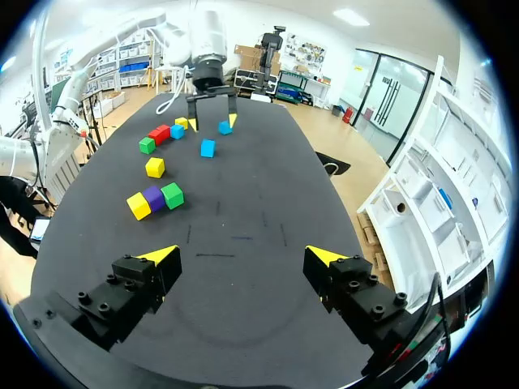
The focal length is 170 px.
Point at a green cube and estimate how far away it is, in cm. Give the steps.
Position in the image: (173, 196)
Opposite edges: (168, 184), (178, 206)
Apparent size = √((178 - 168)² + (206 - 184)²) = 24 px
Real size ≈ 4.1 cm
Distance from the camera = focal length × real size / apparent size = 170 × 4.1 / 24 = 29.0 cm
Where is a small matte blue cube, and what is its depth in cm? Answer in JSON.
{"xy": [208, 147], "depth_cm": 39.1}
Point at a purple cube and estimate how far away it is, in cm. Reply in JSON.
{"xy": [154, 196], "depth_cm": 25.8}
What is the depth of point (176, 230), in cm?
25.7
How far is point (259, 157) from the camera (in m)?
0.44
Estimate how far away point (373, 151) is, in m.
2.91
